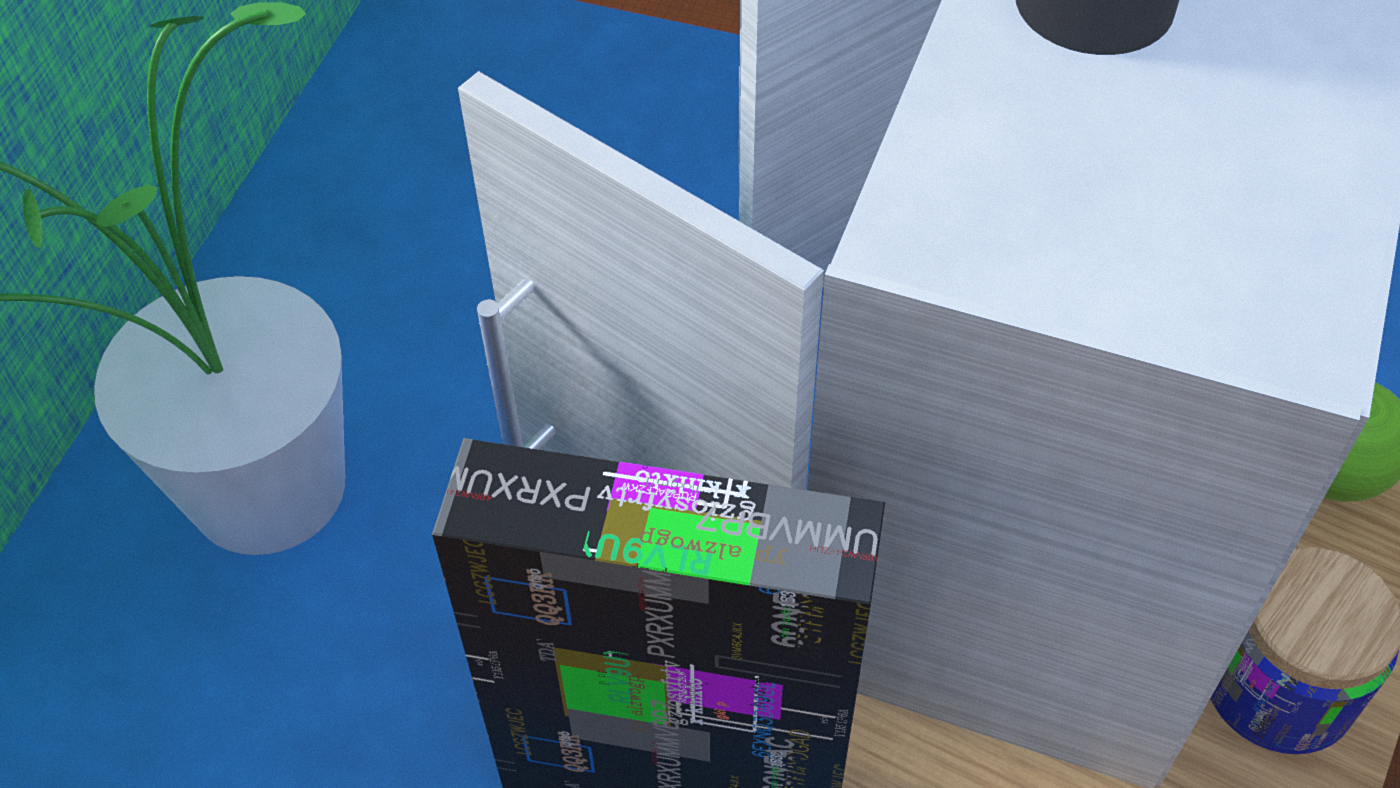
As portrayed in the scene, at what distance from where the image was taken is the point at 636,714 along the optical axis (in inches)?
32.24

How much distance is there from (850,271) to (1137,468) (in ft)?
0.506

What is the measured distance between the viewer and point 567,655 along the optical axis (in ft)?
2.554

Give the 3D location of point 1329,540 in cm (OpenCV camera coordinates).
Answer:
(39.9, 9.3, 102.9)

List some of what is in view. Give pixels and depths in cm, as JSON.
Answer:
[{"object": "box", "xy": [656, 620], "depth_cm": 73.2}]

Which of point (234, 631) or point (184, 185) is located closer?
point (234, 631)

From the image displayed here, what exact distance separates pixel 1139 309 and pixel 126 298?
28.32 inches

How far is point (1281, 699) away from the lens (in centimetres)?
89.6

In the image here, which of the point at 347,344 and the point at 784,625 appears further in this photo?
the point at 347,344

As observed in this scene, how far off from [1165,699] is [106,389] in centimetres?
62.0

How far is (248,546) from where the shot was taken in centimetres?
101.9

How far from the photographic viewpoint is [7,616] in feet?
3.306

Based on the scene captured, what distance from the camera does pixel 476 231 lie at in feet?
3.903

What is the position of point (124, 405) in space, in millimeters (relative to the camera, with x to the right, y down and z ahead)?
(-334, 7, 942)

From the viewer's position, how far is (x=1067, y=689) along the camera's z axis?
87.8 centimetres

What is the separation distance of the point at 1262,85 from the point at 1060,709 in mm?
356

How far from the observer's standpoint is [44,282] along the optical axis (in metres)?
1.009

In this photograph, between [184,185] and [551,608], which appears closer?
[551,608]
